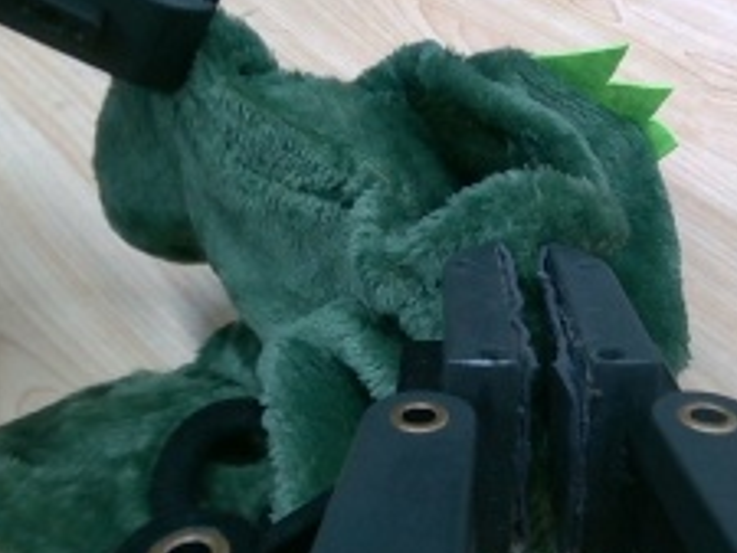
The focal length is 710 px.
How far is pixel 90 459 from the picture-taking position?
7.38 inches

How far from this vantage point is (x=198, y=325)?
9.68 inches

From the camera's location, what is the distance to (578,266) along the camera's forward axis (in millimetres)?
94

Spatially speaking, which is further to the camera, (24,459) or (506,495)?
(24,459)

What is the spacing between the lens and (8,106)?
1.158 ft

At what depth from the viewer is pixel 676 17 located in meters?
0.310

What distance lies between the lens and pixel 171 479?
0.176m

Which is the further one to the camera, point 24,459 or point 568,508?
point 24,459

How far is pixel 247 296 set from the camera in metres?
0.163

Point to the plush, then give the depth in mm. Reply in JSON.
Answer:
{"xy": [322, 178], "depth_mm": 132}

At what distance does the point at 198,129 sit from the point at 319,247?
1.88 inches

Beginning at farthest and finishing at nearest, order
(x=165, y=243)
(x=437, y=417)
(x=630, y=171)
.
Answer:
(x=165, y=243), (x=630, y=171), (x=437, y=417)

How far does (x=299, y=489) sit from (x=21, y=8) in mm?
113

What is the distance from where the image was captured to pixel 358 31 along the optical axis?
0.346 metres

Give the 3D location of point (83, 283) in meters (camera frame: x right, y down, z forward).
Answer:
(-0.100, 0.002, 0.268)

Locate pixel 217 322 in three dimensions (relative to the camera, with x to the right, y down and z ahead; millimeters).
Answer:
(-49, 15, 245)

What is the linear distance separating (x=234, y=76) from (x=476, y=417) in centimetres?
11.8

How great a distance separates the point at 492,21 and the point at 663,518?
304mm
